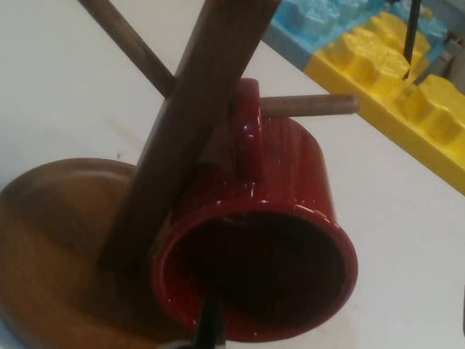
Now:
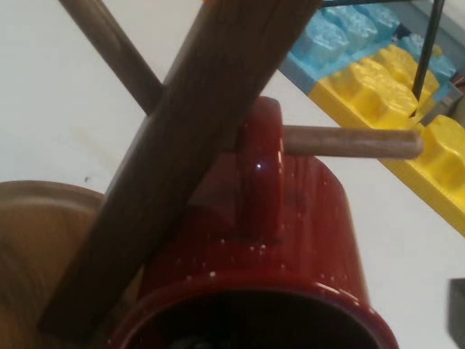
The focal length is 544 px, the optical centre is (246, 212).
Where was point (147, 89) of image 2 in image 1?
[164, 80]
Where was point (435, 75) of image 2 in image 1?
[426, 37]
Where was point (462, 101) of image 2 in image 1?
[455, 60]
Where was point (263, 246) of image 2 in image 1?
[253, 183]
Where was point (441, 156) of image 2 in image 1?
[432, 113]
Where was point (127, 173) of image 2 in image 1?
[155, 141]
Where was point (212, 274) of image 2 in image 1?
[219, 202]
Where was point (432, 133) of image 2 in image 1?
[423, 92]
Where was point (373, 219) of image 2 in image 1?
[362, 172]
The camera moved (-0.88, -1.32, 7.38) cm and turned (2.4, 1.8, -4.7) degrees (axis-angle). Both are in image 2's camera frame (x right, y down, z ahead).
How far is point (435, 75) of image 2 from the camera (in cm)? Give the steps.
Same point in image 1: (426, 37)
Lens distortion: small
Corrected for the turn = (426, 37) rotated by (-2.4, -1.8, 4.7) degrees = (418, 78)
Disparity in x = 418 − 435 = -17 px
Pixels from centre = 418 − 246 = 172 px
Depth = (focal length × move right − pixels from centre × move ahead) ÷ disparity = (544 × (-0.88) − 172 × 7.38) ÷ (-17) = (-478.72 − 1269.36) ÷ (-17) = -1748.08 ÷ (-17) = 102.8 cm
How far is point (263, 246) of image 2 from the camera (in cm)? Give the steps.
Same point in image 1: (253, 183)
Lens distortion: small
Corrected for the turn = (253, 183) rotated by (-2.4, -1.8, 4.7) degrees = (237, 206)
Disparity in y = 206 − 246 = -40 px
Pixels from centre = 206 − 212 = -6 px
Depth = (focal length × move down − pixels from centre × move ahead) ÷ disparity = (544 × (-1.32) − (-6) × 7.38) ÷ (-40) = (-718.08 − (-44.28)) ÷ (-40) = -673.8 ÷ (-40) = 16.8 cm
